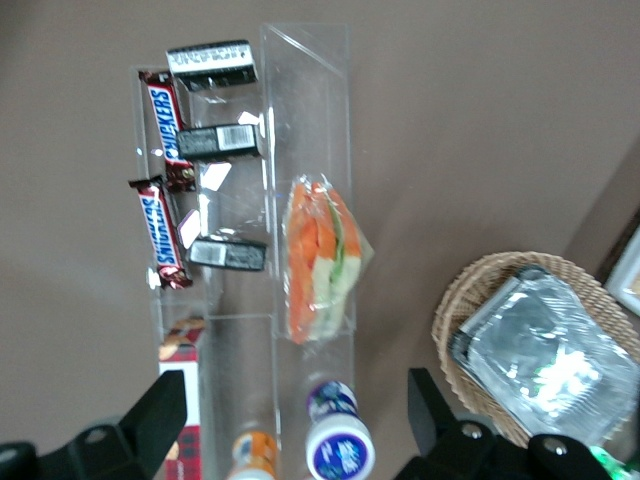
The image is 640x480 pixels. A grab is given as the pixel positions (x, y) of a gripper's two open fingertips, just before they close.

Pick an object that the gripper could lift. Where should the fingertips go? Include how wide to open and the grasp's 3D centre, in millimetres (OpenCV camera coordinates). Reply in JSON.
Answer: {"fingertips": [[230, 274], [234, 226]], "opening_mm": 51, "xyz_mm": [-95, 10, 396]}

